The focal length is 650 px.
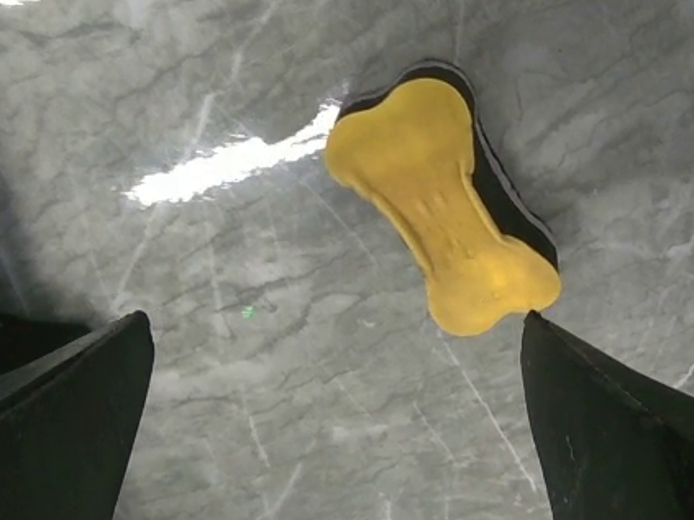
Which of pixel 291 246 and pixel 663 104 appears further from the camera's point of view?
pixel 291 246

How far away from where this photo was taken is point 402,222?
166 mm

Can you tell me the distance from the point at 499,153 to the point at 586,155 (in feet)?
0.074

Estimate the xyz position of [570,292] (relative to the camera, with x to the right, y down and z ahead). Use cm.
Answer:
(6.7, 1.0, 19.4)

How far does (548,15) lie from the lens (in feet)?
0.492

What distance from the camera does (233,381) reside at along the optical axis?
0.789ft

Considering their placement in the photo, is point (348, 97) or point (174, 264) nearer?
point (348, 97)

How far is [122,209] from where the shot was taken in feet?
0.662

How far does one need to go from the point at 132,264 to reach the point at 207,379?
5.5 centimetres

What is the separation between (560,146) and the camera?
16.8 centimetres

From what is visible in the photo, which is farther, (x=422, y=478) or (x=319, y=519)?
(x=319, y=519)

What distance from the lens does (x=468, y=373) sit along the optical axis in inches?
8.65

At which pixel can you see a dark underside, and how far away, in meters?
[512, 210], 0.170 meters

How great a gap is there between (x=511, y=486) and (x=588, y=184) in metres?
0.134

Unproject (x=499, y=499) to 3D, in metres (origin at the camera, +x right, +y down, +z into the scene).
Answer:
(0.061, 0.096, 0.257)

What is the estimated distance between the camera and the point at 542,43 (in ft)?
0.504

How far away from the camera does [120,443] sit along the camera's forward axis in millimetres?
132

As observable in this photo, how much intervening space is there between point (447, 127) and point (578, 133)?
0.131 feet
